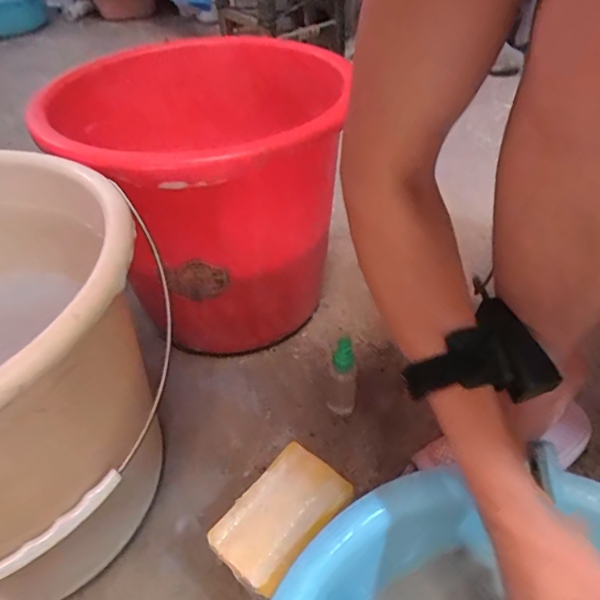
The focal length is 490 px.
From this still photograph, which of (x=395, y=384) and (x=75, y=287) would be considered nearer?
(x=75, y=287)

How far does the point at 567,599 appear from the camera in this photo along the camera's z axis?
0.270 m

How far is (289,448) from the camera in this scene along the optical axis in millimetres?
421

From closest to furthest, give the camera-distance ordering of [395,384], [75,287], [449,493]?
1. [449,493]
2. [75,287]
3. [395,384]

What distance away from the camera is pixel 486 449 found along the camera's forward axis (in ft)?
0.940

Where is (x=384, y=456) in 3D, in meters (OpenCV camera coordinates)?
(0.092, 0.171, 0.537)

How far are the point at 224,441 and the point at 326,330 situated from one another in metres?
0.208

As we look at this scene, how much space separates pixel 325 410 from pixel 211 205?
27.4 cm

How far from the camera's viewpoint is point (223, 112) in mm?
670

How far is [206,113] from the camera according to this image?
0.659 m

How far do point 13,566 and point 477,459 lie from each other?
309mm

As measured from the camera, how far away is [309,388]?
23.65 inches

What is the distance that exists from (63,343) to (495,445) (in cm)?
25.1

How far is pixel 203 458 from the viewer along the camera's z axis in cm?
52.8

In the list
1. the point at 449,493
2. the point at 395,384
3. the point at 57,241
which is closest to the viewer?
the point at 449,493

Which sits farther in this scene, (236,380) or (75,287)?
(236,380)

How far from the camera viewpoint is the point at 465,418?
0.290 m

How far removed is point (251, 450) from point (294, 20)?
4.174ft

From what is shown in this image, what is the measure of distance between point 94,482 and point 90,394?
0.075m

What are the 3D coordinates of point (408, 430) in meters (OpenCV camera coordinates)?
(0.124, 0.149, 0.558)

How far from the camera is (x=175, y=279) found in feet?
1.698

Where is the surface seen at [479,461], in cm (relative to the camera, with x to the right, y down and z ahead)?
(10.6, 9.5, 28.8)
